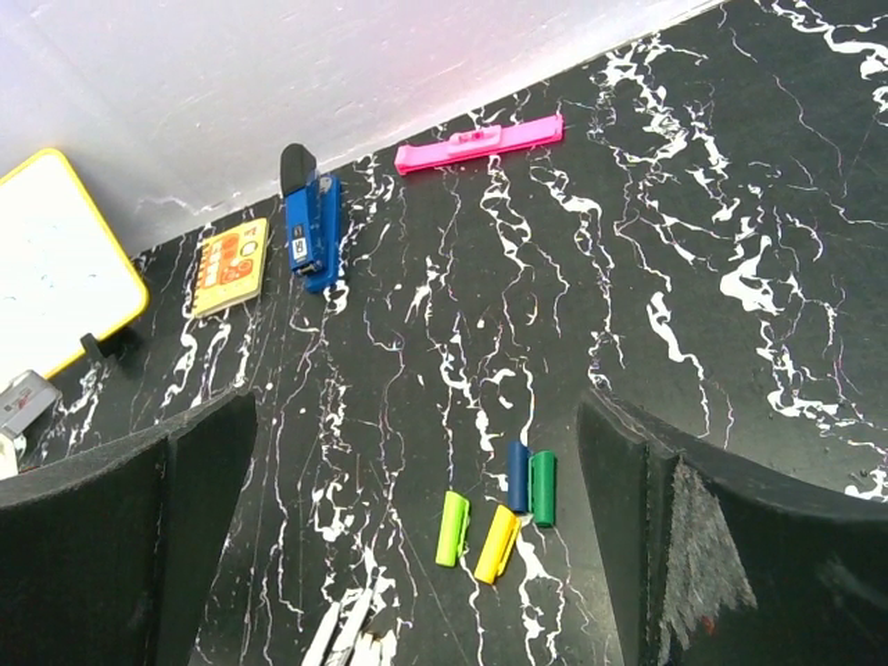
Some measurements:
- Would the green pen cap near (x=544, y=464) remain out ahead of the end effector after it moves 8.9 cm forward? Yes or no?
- no
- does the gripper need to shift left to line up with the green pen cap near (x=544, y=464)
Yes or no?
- no
